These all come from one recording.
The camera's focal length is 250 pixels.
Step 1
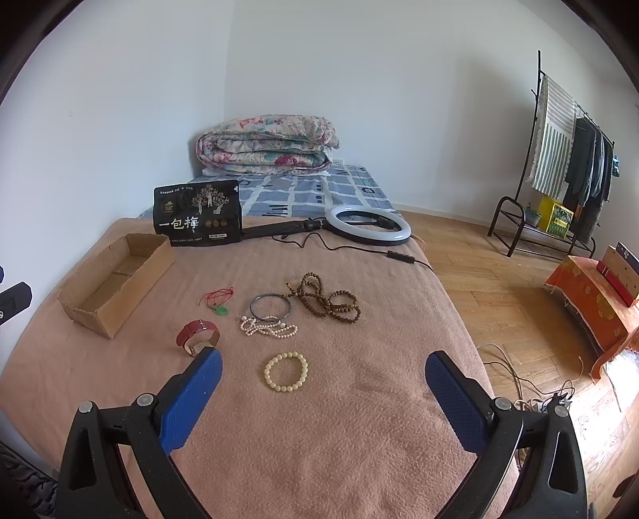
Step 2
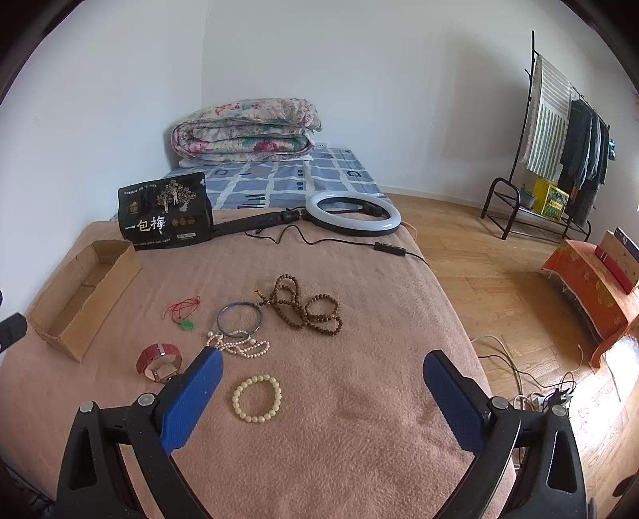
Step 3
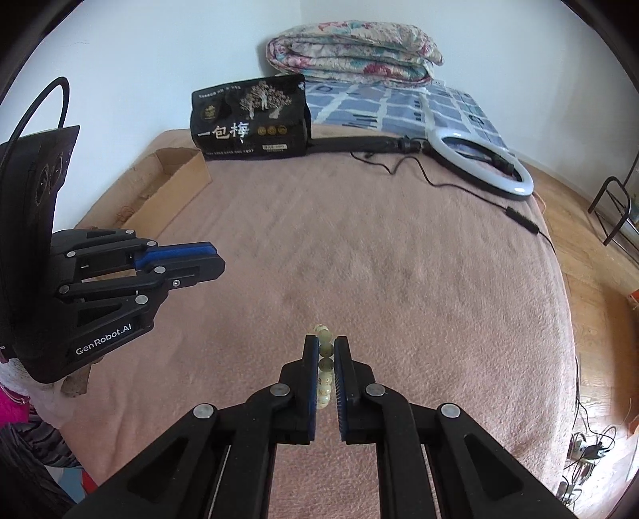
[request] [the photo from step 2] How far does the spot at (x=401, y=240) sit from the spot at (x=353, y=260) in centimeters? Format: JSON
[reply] {"value_cm": 16}
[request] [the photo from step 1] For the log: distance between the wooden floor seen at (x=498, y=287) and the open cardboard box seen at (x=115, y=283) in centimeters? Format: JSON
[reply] {"value_cm": 157}
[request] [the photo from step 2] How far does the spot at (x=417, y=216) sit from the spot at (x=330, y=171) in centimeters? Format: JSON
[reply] {"value_cm": 74}
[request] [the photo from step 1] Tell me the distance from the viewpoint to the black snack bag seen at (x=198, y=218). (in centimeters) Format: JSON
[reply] {"value_cm": 54}
